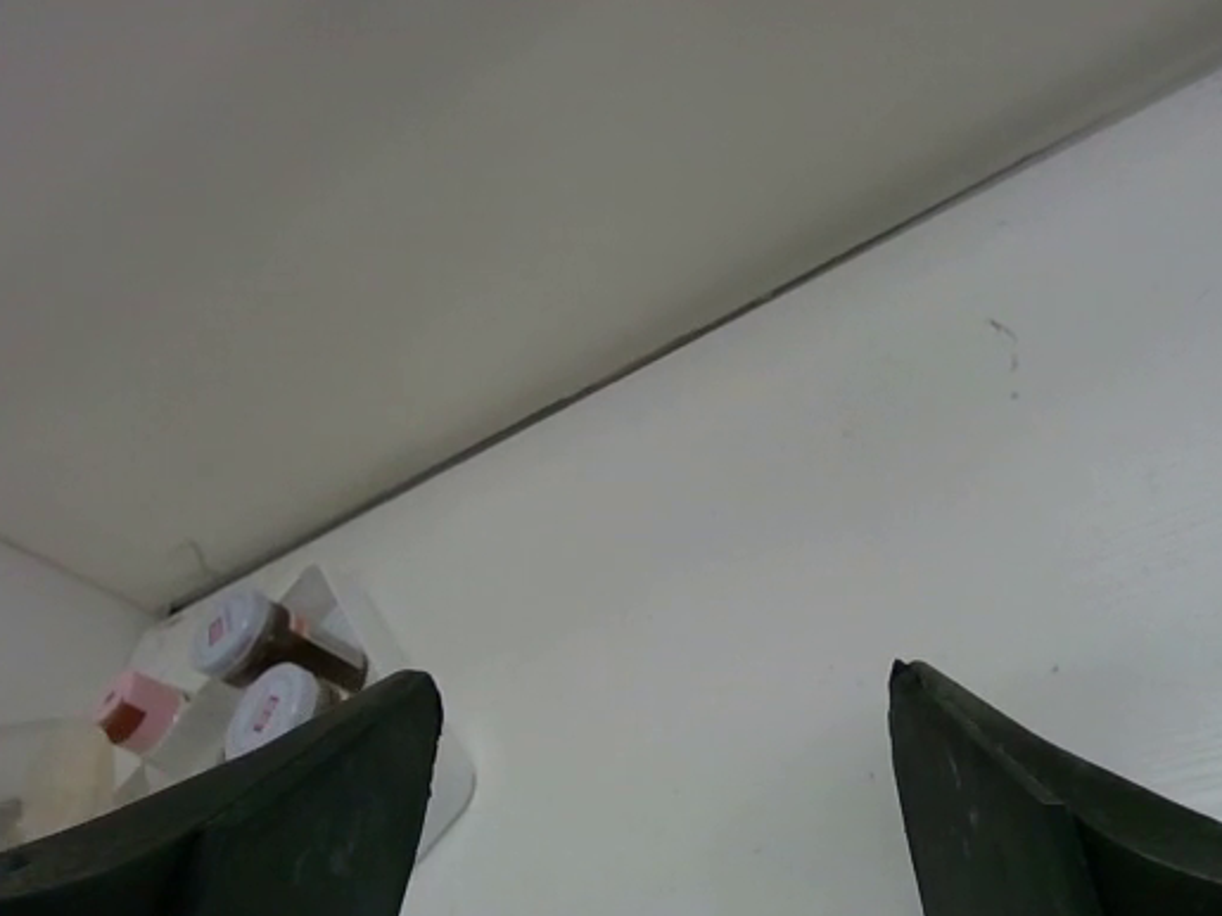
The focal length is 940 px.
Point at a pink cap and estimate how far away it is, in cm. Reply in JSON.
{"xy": [138, 705], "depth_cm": 58.1}
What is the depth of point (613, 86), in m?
0.532
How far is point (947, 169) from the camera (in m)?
0.574
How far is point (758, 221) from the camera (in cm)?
60.3
